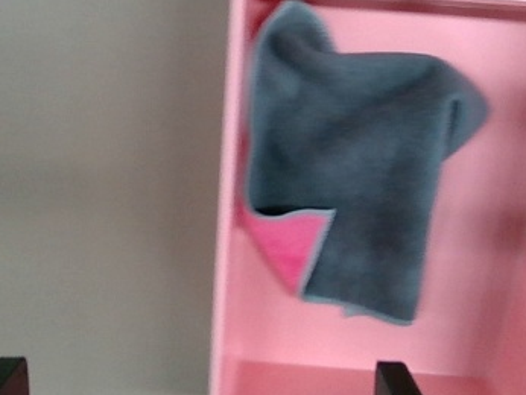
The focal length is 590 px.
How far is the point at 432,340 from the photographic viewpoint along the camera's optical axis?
1.623 ft

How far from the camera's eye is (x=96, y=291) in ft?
1.573

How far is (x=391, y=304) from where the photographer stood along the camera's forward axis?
18.13 inches

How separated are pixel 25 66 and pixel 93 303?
0.644ft

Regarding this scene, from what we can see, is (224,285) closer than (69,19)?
Yes

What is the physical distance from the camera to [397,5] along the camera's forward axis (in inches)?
15.63

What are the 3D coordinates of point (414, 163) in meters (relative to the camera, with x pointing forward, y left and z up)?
(0.407, -0.104, 0.024)

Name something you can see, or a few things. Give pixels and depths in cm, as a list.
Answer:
- towel (357, 174): 42.5 cm

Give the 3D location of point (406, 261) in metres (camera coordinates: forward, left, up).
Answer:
(0.441, -0.106, -0.047)

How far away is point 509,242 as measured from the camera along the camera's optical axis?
18.30 inches

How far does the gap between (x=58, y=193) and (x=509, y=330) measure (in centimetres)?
37.3

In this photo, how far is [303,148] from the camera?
1.405ft

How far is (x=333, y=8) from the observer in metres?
0.400

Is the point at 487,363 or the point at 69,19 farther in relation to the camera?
the point at 487,363

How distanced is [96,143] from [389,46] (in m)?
0.225

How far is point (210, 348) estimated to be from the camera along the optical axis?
19.67 inches

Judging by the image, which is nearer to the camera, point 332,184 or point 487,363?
point 332,184

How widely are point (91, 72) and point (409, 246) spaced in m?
0.263
